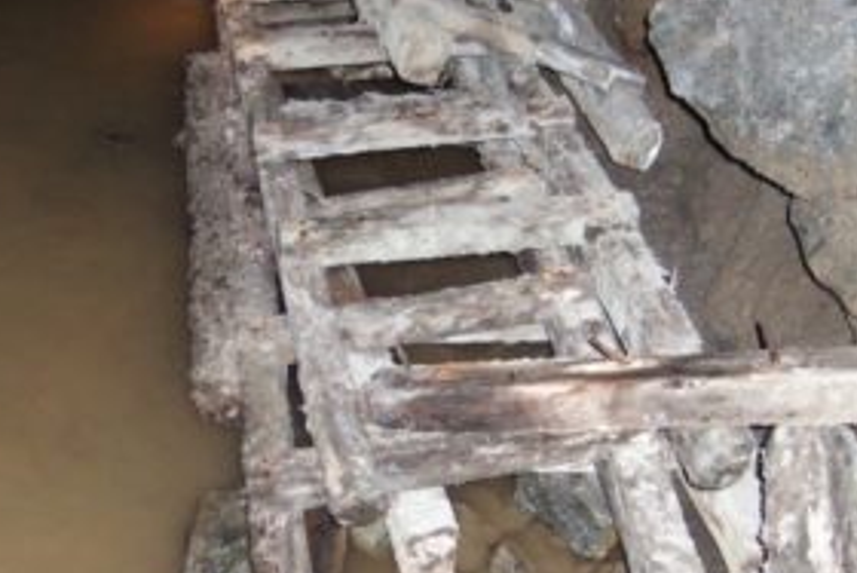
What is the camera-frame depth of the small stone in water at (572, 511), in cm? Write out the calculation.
Edges: (518, 478), (606, 558)
Actual span parallel to the image plane ≈ 34.8 cm
Span in pixels = √((606 - 518)² + (558 - 478)²) = 119 px
Focal length ≈ 1100 px
Distance = focal length · actual span / span in pixels = 1100 · 34.8 / 119 = 321.7 cm
